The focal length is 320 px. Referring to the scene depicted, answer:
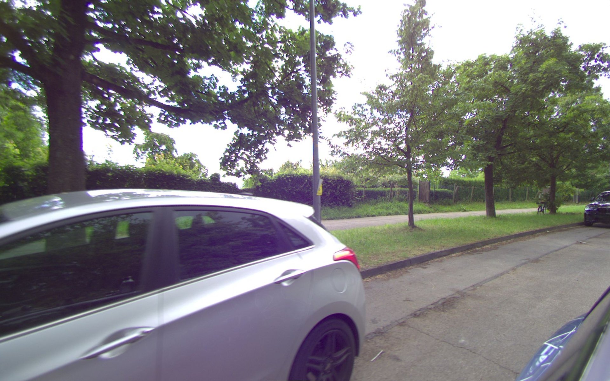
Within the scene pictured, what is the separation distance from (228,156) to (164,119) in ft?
7.31

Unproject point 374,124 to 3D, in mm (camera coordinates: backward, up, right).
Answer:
(-12186, 2319, 2846)

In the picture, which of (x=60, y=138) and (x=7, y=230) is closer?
(x=7, y=230)

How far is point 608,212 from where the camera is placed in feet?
45.0

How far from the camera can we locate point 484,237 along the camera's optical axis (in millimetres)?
9158

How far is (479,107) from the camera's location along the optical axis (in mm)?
10743

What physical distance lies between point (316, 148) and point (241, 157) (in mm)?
3187

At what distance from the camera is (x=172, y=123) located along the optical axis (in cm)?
631

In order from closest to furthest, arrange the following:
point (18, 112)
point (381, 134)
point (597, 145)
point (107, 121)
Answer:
point (107, 121) < point (381, 134) < point (597, 145) < point (18, 112)

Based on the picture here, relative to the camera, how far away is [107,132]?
622 cm

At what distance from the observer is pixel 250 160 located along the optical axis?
27.7ft

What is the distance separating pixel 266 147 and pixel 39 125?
24.2 feet

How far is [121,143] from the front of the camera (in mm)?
6562

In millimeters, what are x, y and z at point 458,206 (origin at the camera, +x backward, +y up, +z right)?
(-24943, -1478, 12450)

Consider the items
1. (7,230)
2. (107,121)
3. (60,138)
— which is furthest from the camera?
(107,121)

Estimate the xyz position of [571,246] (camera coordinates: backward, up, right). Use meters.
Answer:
(-8.55, -1.57, 7.34)

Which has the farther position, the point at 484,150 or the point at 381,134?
the point at 484,150

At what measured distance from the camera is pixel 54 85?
4.61 metres

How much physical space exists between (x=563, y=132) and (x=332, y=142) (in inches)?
515

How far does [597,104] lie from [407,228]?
10710 millimetres

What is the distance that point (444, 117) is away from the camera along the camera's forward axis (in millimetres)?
11135

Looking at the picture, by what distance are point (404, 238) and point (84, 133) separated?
291 inches

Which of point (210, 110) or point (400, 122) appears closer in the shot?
point (210, 110)
